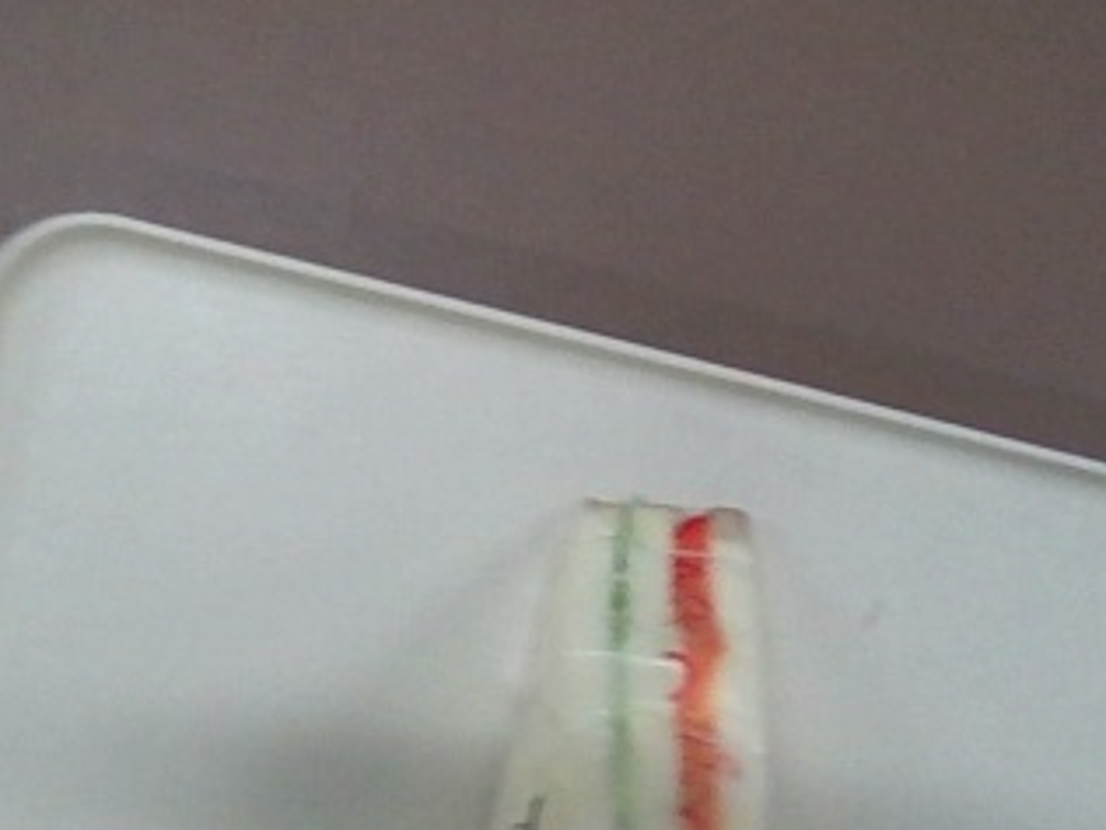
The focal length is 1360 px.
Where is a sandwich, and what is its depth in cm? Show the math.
Position in the image: (631, 768)
Endpoints: (504, 759), (766, 771)
Apparent size = sqrt((766 - 504)^2 + (771 - 759)^2) = 262 px
True size ≈ 7.3 cm
Depth = focal length * true size / apparent size = 1360 * 7.3 / 262 = 37.9 cm
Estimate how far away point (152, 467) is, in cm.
36.7
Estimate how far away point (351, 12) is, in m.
0.363
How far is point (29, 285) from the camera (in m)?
0.361
